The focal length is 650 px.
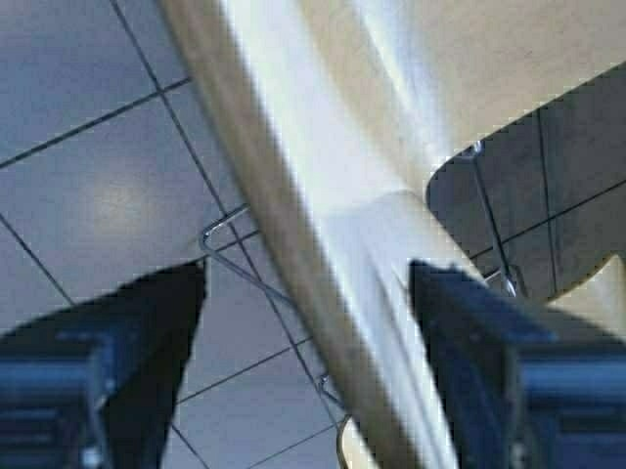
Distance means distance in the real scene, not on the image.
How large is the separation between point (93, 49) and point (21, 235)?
287 millimetres

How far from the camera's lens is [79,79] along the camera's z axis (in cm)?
83.0

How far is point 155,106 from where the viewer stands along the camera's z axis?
879mm

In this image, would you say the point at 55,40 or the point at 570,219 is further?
the point at 570,219

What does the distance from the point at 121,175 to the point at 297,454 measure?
620mm

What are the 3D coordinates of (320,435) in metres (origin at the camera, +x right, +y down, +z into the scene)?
(0.012, 0.342, 1.203)

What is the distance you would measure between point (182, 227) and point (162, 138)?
5.56 inches

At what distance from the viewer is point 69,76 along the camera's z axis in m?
0.825

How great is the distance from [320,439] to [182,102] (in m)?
0.670

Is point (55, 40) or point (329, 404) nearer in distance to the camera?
point (55, 40)

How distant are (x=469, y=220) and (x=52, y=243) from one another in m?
0.643

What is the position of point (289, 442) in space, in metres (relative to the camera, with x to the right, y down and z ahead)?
(-0.045, 0.350, 1.187)

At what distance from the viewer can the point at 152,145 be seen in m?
0.905

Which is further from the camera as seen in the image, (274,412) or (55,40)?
(274,412)

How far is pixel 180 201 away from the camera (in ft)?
3.142

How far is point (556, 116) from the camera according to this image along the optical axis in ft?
3.317

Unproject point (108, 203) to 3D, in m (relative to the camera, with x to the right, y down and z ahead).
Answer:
(-0.296, -0.069, 0.936)

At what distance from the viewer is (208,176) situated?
0.949 metres

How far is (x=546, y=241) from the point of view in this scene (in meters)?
1.140

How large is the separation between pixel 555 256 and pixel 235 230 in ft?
1.891

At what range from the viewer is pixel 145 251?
0.983 meters
